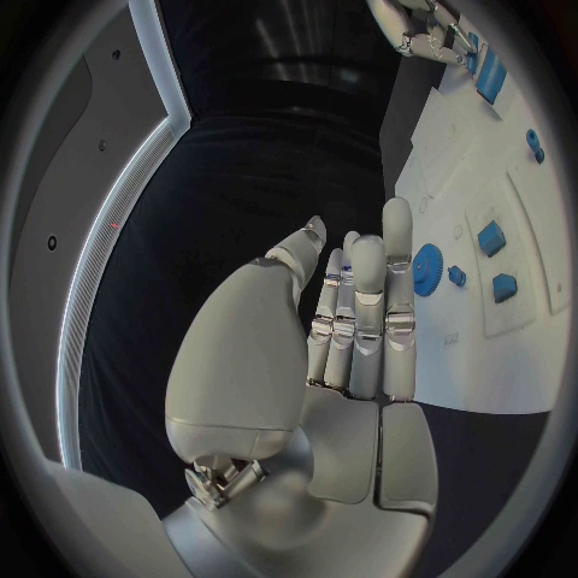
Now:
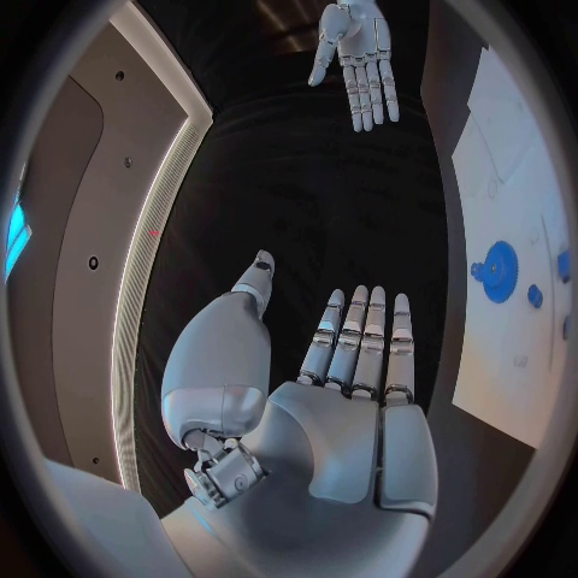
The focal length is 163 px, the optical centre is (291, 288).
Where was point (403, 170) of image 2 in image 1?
[358, 202]
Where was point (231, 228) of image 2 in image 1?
[191, 233]
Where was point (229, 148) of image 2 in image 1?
[200, 157]
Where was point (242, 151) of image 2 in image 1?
[212, 162]
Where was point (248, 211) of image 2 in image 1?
[209, 220]
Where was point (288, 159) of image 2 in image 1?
[253, 178]
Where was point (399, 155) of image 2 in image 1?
[356, 189]
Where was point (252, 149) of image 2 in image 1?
[222, 162]
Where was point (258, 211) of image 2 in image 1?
[218, 221]
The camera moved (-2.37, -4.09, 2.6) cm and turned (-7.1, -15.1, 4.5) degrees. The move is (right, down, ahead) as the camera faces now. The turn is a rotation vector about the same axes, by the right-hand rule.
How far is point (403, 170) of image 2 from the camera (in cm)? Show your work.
Match in image 1: (358, 202)
Lens distortion: too large to triangulate
Depth ≈ 60.1 cm
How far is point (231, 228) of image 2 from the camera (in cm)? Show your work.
Match in image 1: (191, 233)
Lens distortion: too large to triangulate
Depth ≈ 83.5 cm
